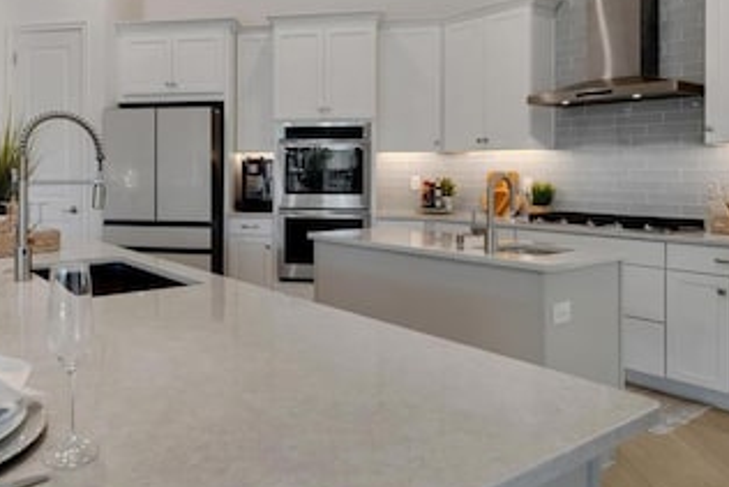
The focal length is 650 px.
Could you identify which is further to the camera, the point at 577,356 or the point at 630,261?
the point at 630,261

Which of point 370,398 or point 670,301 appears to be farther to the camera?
point 670,301

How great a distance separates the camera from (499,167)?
508cm

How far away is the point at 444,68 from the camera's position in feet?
16.1

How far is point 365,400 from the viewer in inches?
41.7

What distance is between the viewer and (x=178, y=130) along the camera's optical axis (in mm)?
4672

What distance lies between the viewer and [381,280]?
337cm

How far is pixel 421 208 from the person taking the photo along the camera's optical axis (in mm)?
5194

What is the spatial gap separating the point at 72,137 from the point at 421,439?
449 cm

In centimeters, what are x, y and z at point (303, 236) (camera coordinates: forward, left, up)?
(486, 49, 7)

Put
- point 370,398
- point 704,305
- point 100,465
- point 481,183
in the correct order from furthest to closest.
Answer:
point 481,183 → point 704,305 → point 370,398 → point 100,465

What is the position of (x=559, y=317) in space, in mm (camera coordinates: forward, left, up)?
(2730, -728, -266)

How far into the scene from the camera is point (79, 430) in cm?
88

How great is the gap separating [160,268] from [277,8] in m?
3.84

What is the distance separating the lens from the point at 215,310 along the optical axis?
1.59 meters

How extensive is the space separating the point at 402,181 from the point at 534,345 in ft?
9.22

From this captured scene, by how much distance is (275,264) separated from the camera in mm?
4894

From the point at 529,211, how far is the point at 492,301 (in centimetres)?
206

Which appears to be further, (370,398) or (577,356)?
(577,356)

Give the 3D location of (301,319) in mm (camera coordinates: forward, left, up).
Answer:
(1532, 159, -171)

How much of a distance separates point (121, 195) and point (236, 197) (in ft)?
2.98

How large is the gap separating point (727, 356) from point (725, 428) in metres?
0.34

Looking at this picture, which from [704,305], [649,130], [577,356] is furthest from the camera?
[649,130]
